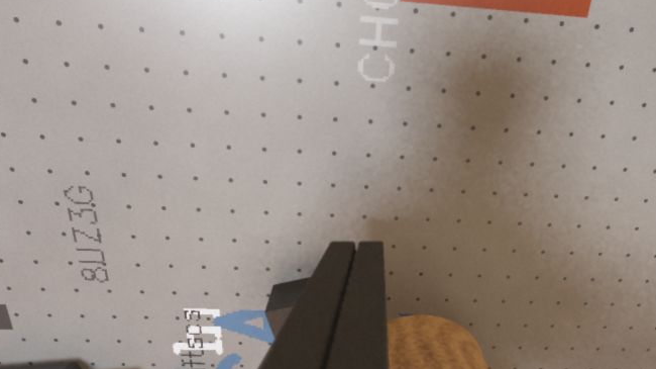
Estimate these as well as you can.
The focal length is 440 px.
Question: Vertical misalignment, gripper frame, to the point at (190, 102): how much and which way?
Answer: up: 41 millimeters

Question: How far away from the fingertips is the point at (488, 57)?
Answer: 72 millimeters

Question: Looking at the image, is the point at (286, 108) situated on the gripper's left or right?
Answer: left

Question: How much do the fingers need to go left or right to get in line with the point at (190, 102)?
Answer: left: 50 millimeters

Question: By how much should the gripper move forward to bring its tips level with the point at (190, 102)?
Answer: 24 millimeters

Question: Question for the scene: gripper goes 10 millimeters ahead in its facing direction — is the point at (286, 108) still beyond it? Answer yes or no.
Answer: yes

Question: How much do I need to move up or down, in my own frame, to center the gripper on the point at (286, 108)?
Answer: up: 39 millimeters

